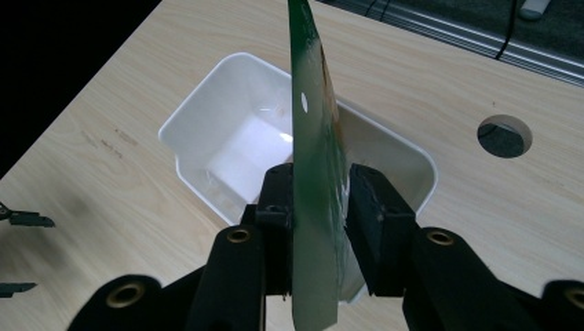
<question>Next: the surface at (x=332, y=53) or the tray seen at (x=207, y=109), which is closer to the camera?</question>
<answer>The tray seen at (x=207, y=109) is nearer the lens.</answer>
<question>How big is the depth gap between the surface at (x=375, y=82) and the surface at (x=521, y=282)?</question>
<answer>Around 10.1 centimeters deeper.</answer>
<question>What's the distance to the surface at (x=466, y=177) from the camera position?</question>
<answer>It's 30.2 centimeters away.</answer>
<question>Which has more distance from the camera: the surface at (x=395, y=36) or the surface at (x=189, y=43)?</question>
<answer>The surface at (x=189, y=43) is the more distant one.</answer>
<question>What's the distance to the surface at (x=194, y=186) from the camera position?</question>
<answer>Looks like 31.4 centimeters.</answer>
